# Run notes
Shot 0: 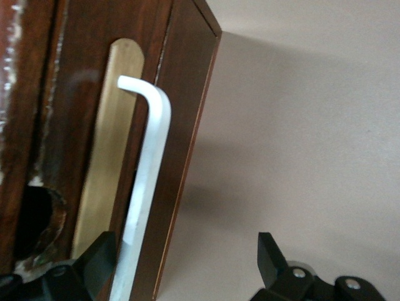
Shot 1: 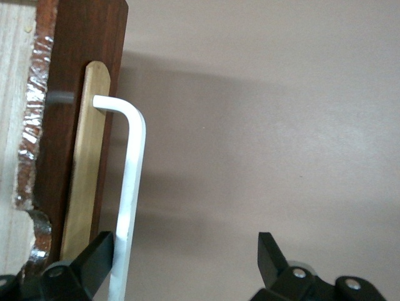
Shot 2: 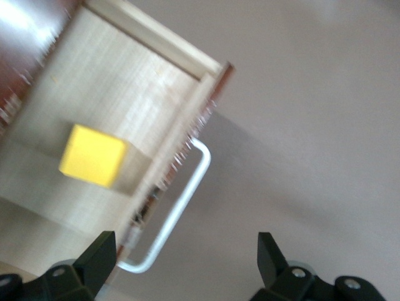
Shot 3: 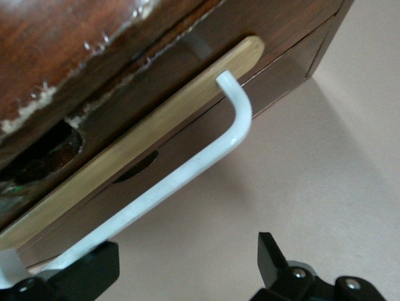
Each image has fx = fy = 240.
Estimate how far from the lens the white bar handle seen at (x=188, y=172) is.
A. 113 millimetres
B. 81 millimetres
A
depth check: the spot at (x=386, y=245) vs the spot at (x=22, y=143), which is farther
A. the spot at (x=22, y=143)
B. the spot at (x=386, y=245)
B
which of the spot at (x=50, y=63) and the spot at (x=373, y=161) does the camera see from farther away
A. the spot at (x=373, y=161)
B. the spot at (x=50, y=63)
A
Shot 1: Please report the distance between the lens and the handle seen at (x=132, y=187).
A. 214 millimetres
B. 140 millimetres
B
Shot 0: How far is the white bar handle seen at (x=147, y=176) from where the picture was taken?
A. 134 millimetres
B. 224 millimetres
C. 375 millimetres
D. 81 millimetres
A
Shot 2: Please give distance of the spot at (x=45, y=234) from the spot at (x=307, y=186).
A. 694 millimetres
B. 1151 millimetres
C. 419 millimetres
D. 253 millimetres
C
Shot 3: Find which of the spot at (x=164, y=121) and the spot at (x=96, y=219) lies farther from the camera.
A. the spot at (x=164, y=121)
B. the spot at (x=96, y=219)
B
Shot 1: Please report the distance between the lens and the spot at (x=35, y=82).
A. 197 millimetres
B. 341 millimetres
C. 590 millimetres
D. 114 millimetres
D
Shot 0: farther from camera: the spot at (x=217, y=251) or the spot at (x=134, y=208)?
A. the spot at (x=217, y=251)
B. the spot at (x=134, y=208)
A
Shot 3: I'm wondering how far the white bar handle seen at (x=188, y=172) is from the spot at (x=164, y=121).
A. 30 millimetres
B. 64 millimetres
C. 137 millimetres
A
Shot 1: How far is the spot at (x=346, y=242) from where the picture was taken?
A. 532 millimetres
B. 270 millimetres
B
